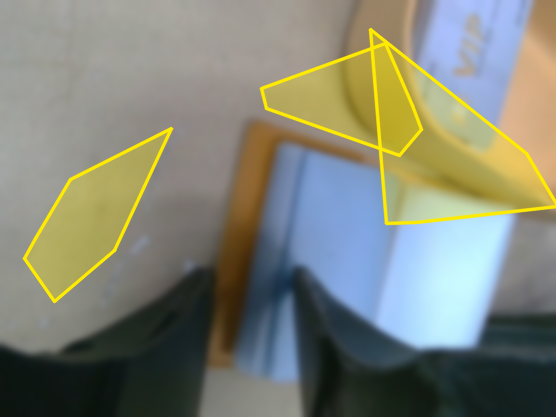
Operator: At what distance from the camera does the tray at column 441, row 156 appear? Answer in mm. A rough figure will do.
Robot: 165
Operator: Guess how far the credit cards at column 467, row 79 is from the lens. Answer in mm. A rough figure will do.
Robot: 161
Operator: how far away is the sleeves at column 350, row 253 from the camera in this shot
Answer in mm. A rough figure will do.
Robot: 160
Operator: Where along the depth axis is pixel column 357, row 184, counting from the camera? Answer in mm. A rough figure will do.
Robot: 157
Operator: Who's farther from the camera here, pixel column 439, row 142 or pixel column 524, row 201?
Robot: pixel column 524, row 201
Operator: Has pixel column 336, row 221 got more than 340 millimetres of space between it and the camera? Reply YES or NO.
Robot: NO
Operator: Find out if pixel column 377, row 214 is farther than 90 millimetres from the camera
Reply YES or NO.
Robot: YES
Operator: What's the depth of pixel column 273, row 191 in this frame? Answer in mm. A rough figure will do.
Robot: 151
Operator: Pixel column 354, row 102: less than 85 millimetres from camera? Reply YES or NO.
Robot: NO
